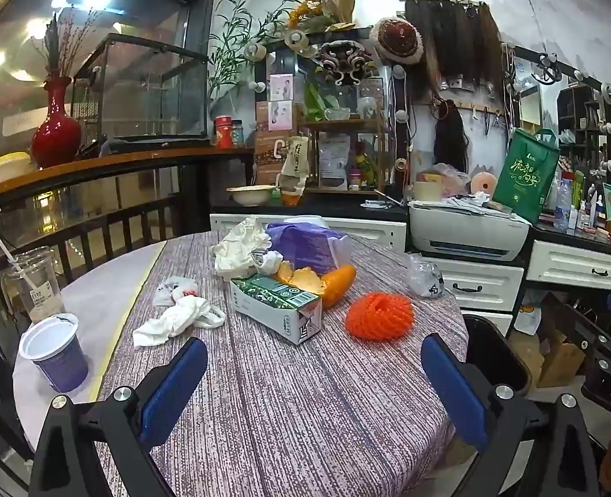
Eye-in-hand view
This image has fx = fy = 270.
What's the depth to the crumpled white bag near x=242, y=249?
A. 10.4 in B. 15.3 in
B
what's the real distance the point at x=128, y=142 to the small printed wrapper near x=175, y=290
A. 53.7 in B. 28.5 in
B
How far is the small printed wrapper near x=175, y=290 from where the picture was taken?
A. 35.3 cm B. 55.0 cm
A
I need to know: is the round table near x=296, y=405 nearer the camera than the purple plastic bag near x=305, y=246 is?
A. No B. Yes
B
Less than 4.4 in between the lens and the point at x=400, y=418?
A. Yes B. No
B
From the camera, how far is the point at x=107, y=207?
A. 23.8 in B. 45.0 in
B
